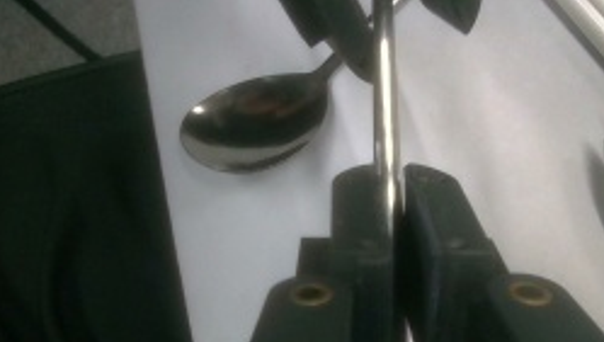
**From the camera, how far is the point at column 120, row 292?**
22.5cm

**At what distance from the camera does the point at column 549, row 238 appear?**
15.0cm

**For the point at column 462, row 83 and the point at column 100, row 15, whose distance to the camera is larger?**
The point at column 100, row 15

